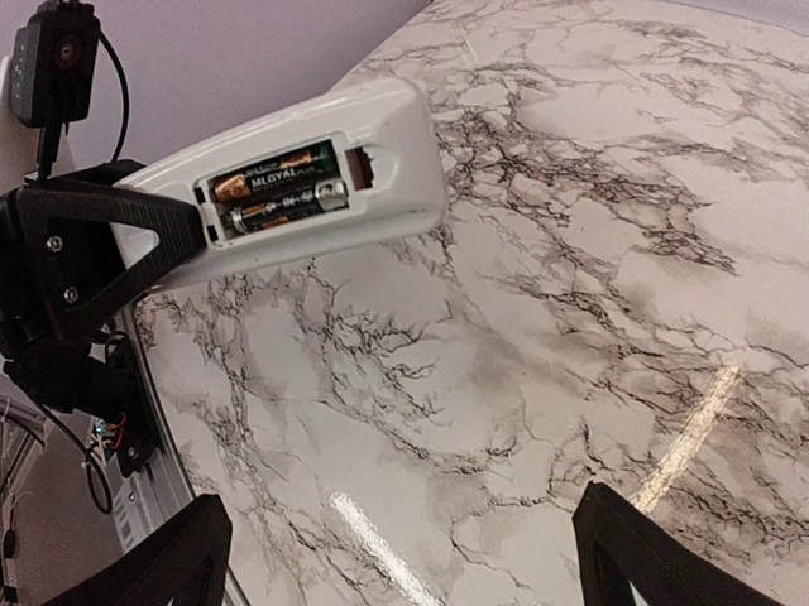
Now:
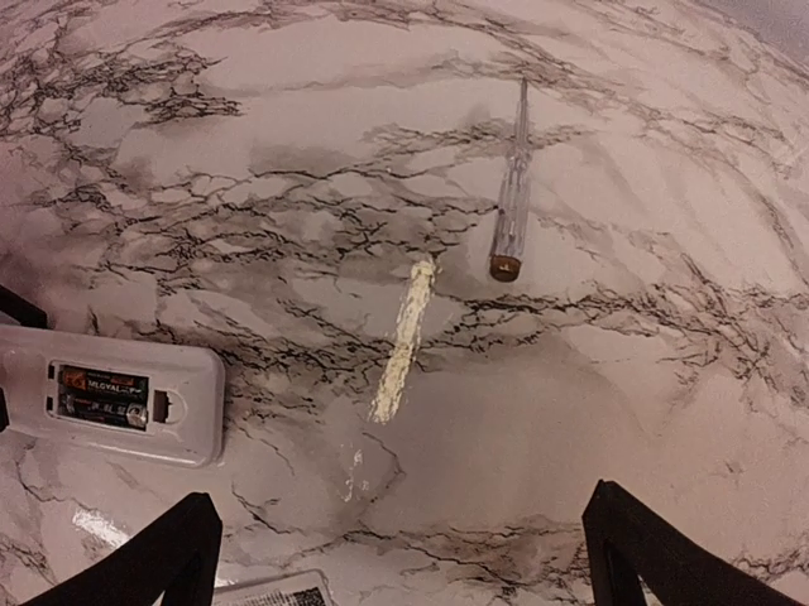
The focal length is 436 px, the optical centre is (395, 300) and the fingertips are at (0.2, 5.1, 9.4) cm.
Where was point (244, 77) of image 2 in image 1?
[734, 232]
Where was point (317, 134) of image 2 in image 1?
[799, 320]
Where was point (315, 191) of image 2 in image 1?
[793, 377]
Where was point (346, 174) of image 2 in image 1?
out of view
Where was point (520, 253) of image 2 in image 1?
out of view
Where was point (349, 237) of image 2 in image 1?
out of view
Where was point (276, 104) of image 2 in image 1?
[766, 274]
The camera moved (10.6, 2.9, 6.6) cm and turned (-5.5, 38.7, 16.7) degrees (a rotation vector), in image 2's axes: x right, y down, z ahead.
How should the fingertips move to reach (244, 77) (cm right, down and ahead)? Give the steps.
Same point in image 1: (734, 232)
Lens distortion: too large to triangulate
Depth by eye ≈ 22.9 cm
Right of the camera ≈ -9.1 cm
Down from the camera ≈ -13.4 cm
Offset = (right, down, depth) - fingertips = (-9.1, -13.4, 22.9) - (0.2, 5.1, 9.4) = (-9.3, -18.5, 13.5) cm
Between the fingers? no
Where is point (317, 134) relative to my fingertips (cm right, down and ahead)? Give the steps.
Same point in image 1: (799, 320)
Lens distortion: too large to triangulate
Depth by eye ≈ 21.4 cm
Right of the camera ≈ -4.0 cm
Down from the camera ≈ -8.6 cm
Offset = (right, down, depth) - fingertips = (-4.0, -8.6, 21.4) - (0.2, 5.1, 9.4) = (-4.2, -13.7, 12.0) cm
Between the fingers? no
